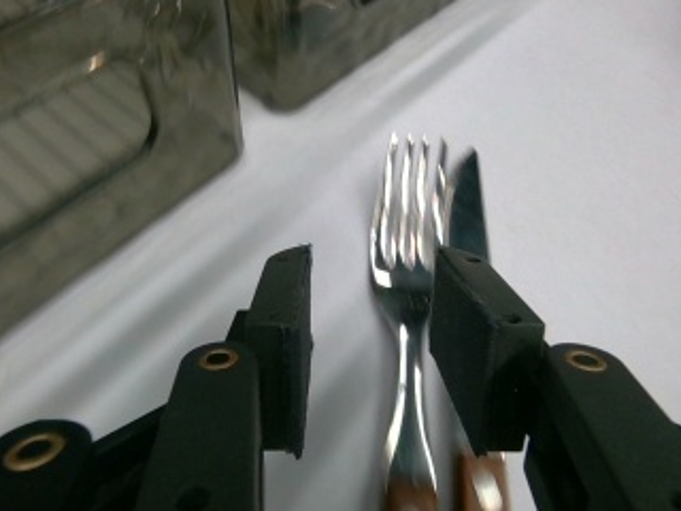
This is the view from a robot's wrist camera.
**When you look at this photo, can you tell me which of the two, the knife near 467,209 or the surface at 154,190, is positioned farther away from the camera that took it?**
The knife near 467,209 is the farther one.

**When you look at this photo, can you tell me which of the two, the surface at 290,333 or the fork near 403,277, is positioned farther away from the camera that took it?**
The fork near 403,277 is the farther one.

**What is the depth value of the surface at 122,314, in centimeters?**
About 13.8 centimeters from the camera.

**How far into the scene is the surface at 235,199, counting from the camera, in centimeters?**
Estimated at 16.3 centimeters.

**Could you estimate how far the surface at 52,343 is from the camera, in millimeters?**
Looks like 131 millimeters.

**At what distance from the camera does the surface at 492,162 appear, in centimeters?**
Depth: 18.2 centimeters.

